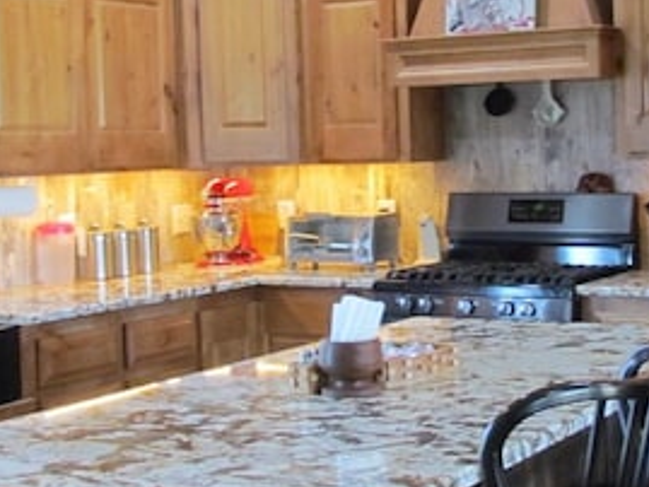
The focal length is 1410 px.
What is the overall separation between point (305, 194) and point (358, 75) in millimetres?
710

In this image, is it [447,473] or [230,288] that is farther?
[230,288]

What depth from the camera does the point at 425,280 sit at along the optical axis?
5007mm

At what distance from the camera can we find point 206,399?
2.65 meters

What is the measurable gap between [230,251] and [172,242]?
26 cm

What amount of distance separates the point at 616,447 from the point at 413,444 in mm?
915

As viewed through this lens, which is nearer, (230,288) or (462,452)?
(462,452)

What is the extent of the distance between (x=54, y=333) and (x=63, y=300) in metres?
0.22

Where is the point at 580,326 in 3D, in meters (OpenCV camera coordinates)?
(0.63, 0.20, 3.44)

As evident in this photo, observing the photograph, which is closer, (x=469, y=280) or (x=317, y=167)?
(x=469, y=280)

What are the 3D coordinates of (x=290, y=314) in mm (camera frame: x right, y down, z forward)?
(-126, 268, 5317)

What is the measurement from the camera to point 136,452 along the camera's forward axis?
221 cm

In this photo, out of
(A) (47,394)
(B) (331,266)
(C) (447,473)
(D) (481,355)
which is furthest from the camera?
(B) (331,266)

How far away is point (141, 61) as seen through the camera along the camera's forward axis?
5218 millimetres

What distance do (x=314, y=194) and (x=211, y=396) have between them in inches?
128

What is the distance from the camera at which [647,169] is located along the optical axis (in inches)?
205

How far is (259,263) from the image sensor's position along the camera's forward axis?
5.72 metres

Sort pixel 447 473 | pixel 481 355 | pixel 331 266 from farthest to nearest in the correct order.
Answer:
pixel 331 266
pixel 481 355
pixel 447 473

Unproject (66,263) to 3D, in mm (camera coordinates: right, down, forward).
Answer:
(-938, 75, 5187)

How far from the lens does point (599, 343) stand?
3.14 m

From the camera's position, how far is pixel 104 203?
5.48 meters

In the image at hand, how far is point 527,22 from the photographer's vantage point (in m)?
4.94

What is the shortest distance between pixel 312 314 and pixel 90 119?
1082 millimetres
